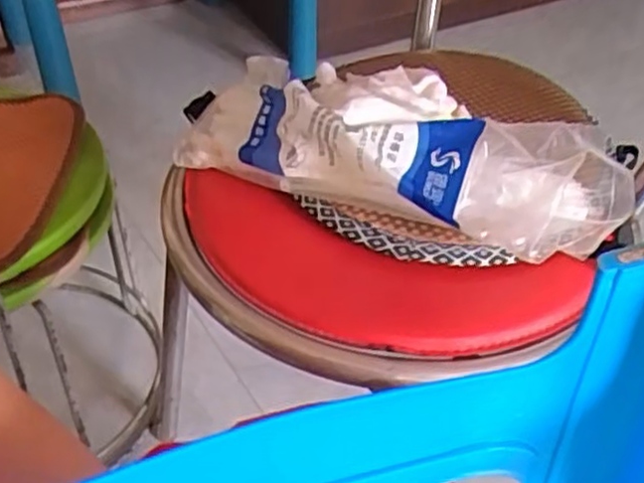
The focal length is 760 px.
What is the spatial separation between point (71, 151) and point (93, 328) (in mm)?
400

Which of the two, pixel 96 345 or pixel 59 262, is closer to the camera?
pixel 59 262

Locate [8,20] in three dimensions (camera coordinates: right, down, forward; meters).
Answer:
(-0.596, -0.421, 1.463)

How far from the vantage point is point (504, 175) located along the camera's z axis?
1.761 ft

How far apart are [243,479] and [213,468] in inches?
0.59

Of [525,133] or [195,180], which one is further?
[195,180]

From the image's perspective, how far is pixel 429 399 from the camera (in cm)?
28.0

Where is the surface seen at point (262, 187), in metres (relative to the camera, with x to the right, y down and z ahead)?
(-0.048, -0.044, 0.614)

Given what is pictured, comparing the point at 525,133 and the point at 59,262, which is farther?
the point at 59,262

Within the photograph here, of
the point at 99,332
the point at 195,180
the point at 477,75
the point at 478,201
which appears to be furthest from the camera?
the point at 99,332

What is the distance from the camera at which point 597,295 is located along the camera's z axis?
0.26m

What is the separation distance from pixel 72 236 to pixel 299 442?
49.8cm

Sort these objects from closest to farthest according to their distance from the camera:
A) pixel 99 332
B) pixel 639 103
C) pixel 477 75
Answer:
pixel 477 75, pixel 99 332, pixel 639 103

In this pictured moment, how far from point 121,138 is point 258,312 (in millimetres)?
918

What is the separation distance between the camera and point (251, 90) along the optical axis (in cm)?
60.3

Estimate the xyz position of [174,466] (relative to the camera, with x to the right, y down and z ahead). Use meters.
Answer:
(-0.050, 0.077, 0.259)

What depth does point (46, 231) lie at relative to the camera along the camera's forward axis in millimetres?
690

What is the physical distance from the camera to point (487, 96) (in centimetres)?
72.0

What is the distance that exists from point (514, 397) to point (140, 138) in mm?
1166

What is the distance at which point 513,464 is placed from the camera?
31.1 cm

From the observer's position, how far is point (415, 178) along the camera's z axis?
0.54m

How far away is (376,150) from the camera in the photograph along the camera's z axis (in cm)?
53.3

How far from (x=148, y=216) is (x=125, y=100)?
22.9 cm
